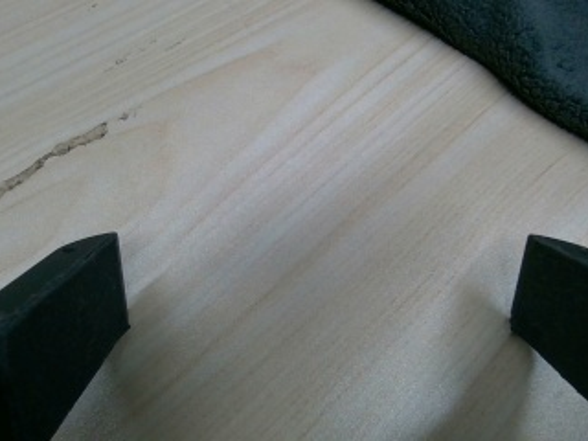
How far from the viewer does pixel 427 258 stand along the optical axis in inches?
4.17

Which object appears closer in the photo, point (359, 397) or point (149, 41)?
point (359, 397)

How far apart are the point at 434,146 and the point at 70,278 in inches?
4.07

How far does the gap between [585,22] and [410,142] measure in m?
0.077

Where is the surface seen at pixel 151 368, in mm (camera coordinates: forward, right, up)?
(91, -33, -34)

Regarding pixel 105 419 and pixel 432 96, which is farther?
pixel 432 96

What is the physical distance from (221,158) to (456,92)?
0.263ft

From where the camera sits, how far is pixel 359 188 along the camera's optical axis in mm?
115

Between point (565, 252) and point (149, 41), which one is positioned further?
point (149, 41)

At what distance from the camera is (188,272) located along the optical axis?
4.00 inches

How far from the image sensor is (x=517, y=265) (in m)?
0.106

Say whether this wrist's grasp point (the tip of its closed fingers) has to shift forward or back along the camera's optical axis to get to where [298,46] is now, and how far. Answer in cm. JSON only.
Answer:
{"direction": "forward", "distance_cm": 2.7}

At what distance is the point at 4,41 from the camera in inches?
5.43

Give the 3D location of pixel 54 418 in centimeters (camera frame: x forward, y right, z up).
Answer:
(6.2, -3.8, -3.1)

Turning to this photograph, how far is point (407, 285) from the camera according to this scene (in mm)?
102

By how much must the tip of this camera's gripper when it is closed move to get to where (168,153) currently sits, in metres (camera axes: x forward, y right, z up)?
(0.004, -0.044, 0.028)

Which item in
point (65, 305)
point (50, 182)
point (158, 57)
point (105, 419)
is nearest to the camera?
point (65, 305)

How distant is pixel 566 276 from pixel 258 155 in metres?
0.081

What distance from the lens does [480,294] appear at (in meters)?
0.102

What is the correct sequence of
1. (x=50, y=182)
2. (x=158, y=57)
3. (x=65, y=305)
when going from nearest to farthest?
(x=65, y=305) → (x=50, y=182) → (x=158, y=57)

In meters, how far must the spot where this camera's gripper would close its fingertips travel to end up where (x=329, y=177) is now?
0.021

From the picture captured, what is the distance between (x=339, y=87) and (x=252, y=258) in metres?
0.066

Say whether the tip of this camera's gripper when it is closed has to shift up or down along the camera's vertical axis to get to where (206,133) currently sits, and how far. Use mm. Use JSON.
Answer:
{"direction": "up", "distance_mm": 34}

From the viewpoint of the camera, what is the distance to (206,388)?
90 mm

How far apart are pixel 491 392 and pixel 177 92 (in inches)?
4.80

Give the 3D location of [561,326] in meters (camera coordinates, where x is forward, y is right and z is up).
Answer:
(0.074, 0.049, -0.019)

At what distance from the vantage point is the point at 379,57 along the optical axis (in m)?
0.139
